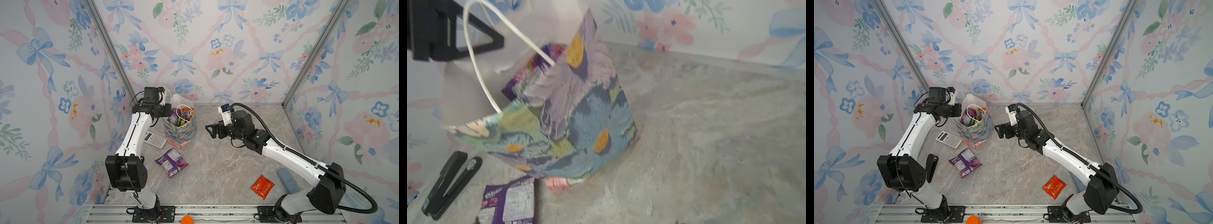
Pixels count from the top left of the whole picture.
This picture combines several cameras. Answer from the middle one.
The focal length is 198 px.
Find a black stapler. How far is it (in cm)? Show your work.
Position in the image: (451, 183)
Edge pixels: (439, 175), (460, 192)
Apparent span = √((460 - 439)² + (192 - 175)²) = 27 px
Physical span ≈ 6.1 cm
Depth = focal length · physical span / apparent span = 198 · 6.1 / 27 = 44.7 cm
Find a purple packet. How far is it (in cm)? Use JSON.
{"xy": [510, 221], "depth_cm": 36.3}
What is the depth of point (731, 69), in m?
0.41
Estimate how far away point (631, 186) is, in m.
0.35
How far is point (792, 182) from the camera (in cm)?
28.4
